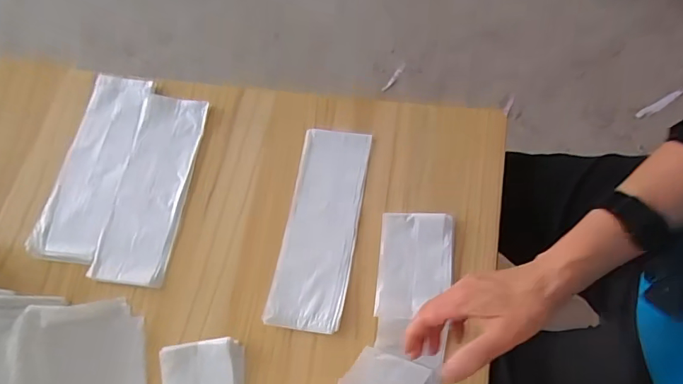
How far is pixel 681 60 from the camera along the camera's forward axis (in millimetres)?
1024

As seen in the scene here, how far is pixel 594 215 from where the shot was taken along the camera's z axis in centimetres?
34.1

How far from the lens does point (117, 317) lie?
21.21 inches

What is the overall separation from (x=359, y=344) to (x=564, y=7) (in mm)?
982

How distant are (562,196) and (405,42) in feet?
2.279

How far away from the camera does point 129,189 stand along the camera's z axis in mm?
610

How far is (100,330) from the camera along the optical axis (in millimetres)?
526

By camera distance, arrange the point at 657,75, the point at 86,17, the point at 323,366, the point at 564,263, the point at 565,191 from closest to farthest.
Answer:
the point at 564,263 → the point at 323,366 → the point at 565,191 → the point at 657,75 → the point at 86,17

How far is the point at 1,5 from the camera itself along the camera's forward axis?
61.24 inches

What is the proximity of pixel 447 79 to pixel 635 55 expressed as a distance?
449 millimetres

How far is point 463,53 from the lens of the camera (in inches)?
45.12

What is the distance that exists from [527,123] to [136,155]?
2.842 feet

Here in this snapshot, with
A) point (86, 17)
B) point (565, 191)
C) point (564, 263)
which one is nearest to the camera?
point (564, 263)

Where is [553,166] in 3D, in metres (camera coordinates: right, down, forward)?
(0.278, -0.033, 0.579)

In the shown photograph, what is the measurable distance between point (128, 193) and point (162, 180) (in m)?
0.043

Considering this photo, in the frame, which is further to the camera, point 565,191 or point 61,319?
point 565,191

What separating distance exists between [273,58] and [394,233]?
2.653 feet

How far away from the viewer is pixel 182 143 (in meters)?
0.622

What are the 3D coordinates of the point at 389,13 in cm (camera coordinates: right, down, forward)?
(11.8, -41.1, 109.6)

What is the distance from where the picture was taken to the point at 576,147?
3.495 feet

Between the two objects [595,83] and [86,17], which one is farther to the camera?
[86,17]

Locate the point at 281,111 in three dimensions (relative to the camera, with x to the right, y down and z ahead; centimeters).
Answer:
(-7.1, -9.8, 59.5)

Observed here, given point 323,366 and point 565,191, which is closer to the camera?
point 323,366
